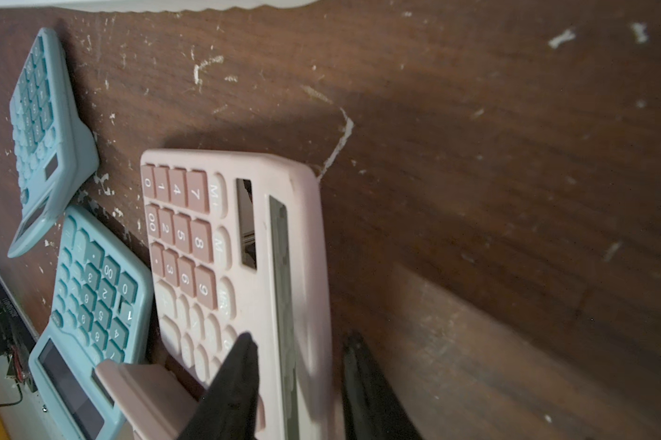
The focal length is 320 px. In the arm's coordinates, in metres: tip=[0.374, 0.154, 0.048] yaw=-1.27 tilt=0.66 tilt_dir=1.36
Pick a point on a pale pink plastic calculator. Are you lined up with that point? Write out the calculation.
Pale pink plastic calculator: pixel (233, 208)
Going straight down, the gripper lands at: (298, 353)
Error right in the picture: about -0.039 m
Error up in the picture: about 0.033 m
Picture right, in the arm's axes = (cos(yaw), sin(yaw)) = (cos(-1.27), sin(-1.27)) = (0.296, -0.955)
Picture up, in the arm's axes = (-sin(yaw), cos(yaw)) = (0.955, 0.296)
Move = error right * picture right + error up * picture up = -0.039 * (0.296, -0.955) + 0.033 * (0.955, 0.296) = (0.020, 0.047) m
New position = tip + move = (0.374, 0.154) + (0.020, 0.047) = (0.394, 0.201) m
Distance to move = sqrt(0.020^2 + 0.047^2) = 0.051 m
Lined up (within 0.02 m)? 0.051 >= 0.02, so no
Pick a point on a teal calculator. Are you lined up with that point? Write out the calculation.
Teal calculator: pixel (57, 161)
Going straight down, the gripper lands at: (298, 353)
Error right in the picture: about -0.212 m
Error up in the picture: about 0.036 m
Picture right, in the arm's axes = (cos(yaw), sin(yaw)) = (cos(-1.27), sin(-1.27)) = (0.296, -0.955)
Picture up, in the arm's axes = (-sin(yaw), cos(yaw)) = (0.955, 0.296)
Move = error right * picture right + error up * picture up = -0.212 * (0.296, -0.955) + 0.036 * (0.955, 0.296) = (-0.028, 0.213) m
New position = tip + move = (0.374, 0.154) + (-0.028, 0.213) = (0.346, 0.367) m
Distance to move = sqrt((-0.028)^2 + 0.213^2) = 0.215 m
Lined up (within 0.02 m)? 0.215 >= 0.02, so no
